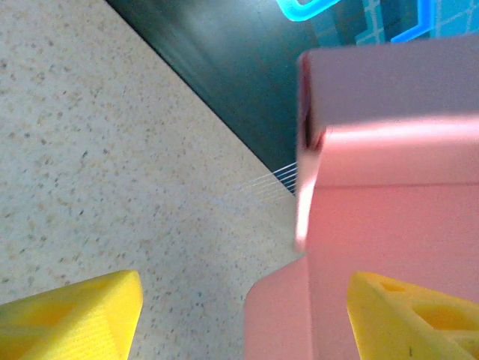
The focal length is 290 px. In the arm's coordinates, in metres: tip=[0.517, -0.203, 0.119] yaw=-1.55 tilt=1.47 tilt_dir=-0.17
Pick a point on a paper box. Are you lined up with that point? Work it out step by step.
Paper box: pixel (389, 217)
Spot straight below the gripper: (37, 347)
Error right in the image ~ 0.081 m
Error up in the image ~ 0.071 m
Image right, in the arm's axes = (cos(yaw), sin(yaw)) = (cos(-1.55), sin(-1.55)) = (0.021, -1.000)
Image up, in the arm's axes = (-sin(yaw), cos(yaw)) = (1.000, 0.021)
Move = error right * image right + error up * image up = 0.081 * (0.021, -1.000) + 0.071 * (1.000, 0.021) = (0.073, -0.080) m
New position = tip + move = (0.517, -0.203) + (0.073, -0.080) = (0.590, -0.283) m
Length of the move = sqrt(0.073**2 + (-0.080)**2) = 0.108 m
Lined up (within 0.02 m)? 0.108 >= 0.02, so no
